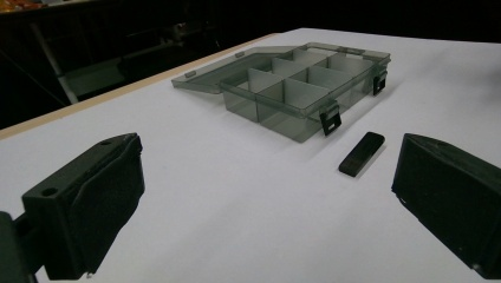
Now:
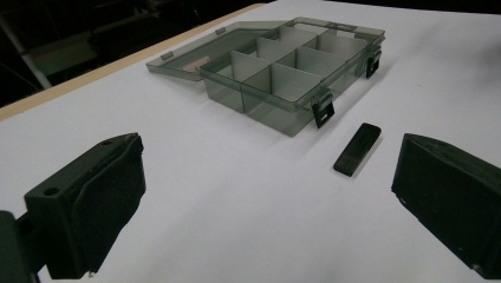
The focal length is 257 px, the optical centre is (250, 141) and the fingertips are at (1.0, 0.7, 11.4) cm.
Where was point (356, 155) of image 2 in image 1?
[360, 158]
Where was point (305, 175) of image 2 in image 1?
[312, 175]
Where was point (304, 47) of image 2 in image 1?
[315, 66]
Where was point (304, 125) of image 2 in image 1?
[313, 133]
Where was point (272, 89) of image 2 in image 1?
[284, 99]
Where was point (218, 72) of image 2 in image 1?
[235, 86]
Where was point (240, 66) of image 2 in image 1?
[256, 81]
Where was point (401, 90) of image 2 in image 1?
[406, 106]
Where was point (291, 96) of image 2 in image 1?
[301, 104]
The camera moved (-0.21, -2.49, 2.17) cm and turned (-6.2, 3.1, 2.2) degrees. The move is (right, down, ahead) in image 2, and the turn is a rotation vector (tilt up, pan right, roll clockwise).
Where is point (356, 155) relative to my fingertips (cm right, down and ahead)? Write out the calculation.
In image 1: (360, 158)
Lens distortion: small
Corrected for the turn = (360, 158) rotated by (6.2, -3.1, -2.2) degrees = (344, 126)
Shift in y = 126 − 155 = -29 px
Pixels from centre = 126 − 141 = -15 px
Depth = (focal length × move down − pixels from centre × move ahead) ÷ shift = (257 × (-2.49) − (-15) × 2.17) ÷ (-29) = (-639.93 − (-32.55)) ÷ (-29) = -607.38 ÷ (-29) = 20.9 cm
Right of the camera = (x − centre x) × depth ÷ focal length = (356 − 250) × 20.9 ÷ 257 = 8.6 cm
Down from the camera = (y − centre y) × depth ÷ focal length = (155 − 141) × 20.9 ÷ 257 = 1.1 cm
From the fingertips = (right, down, depth) − fingertips = (8.6, 1.1, 20.9) − (1.0, 0.7, 11.4) = (7.6, 0.4, 9.5) cm
Would closing now pinch that exact spot? no
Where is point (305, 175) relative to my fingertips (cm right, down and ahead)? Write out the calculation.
In image 1: (312, 175)
Lens distortion: small
Corrected for the turn = (312, 175) rotated by (6.2, -3.1, -2.2) degrees = (298, 145)
Shift in y = 145 − 175 = -30 px
Pixels from centre = 145 − 141 = 4 px
Depth = (focal length × move down − pixels from centre × move ahead) ÷ shift = (257 × (-2.49) − 4 × 2.17) ÷ (-30) = (-639.93 − 8.68) ÷ (-30) = -648.61 ÷ (-30) = 21.6 cm
Right of the camera = (x − centre x) × depth ÷ focal length = (305 − 250) × 21.6 ÷ 257 = 4.6 cm
Down from the camera = (y − centre y) × depth ÷ focal length = (175 − 141) × 21.6 ÷ 257 = 2.9 cm
From the fingertips = (right, down, depth) − fingertips = (4.6, 2.9, 21.6) − (1.0, 0.7, 11.4) = (3.6, 2.2, 10.2) cm
Would closing now pinch that exact spot? no
